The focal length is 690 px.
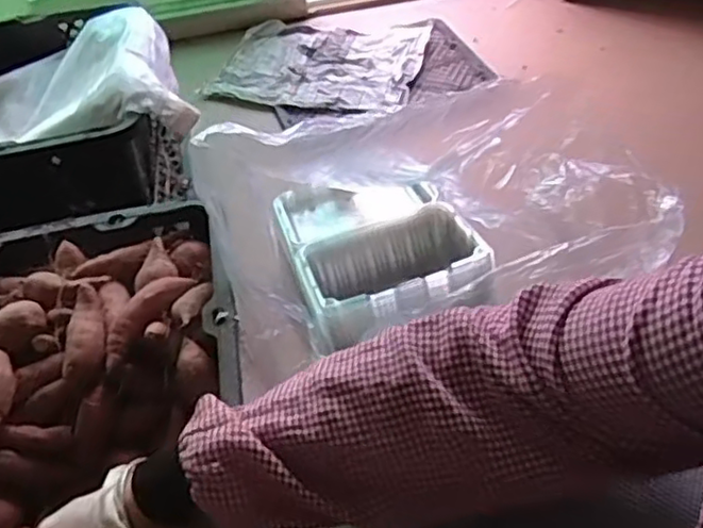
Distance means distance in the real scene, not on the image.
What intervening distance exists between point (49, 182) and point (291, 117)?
2.228 feet

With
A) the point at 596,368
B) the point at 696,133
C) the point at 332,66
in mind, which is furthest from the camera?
the point at 332,66

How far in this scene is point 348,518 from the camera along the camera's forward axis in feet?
1.303

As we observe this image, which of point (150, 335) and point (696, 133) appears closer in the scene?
point (150, 335)

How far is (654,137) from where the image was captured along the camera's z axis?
4.251ft

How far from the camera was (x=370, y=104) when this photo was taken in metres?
1.447

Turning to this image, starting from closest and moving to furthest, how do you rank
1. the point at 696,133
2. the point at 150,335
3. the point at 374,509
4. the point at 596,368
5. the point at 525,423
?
the point at 596,368 → the point at 525,423 → the point at 374,509 → the point at 150,335 → the point at 696,133

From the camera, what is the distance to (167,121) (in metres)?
0.900

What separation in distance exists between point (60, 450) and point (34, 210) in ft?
1.501

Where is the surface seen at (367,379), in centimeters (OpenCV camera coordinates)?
(0.9, 6.6, 39.1)

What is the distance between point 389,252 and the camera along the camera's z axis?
734 millimetres

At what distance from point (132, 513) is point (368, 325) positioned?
26.5 centimetres

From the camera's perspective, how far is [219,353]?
1.869 feet

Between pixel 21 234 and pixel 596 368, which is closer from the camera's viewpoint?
pixel 596 368

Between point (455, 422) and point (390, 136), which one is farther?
point (390, 136)

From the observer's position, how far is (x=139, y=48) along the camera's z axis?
942mm

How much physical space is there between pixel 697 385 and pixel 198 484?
0.266 metres

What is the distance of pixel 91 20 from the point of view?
1017 millimetres

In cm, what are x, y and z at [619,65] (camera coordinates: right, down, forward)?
(54.9, -40.6, 140.8)

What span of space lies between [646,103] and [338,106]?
0.615 m

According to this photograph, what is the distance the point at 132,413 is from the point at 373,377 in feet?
0.967

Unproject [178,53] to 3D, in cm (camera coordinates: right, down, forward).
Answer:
(-41.1, -49.8, 163.3)

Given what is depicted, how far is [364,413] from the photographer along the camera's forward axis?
386mm
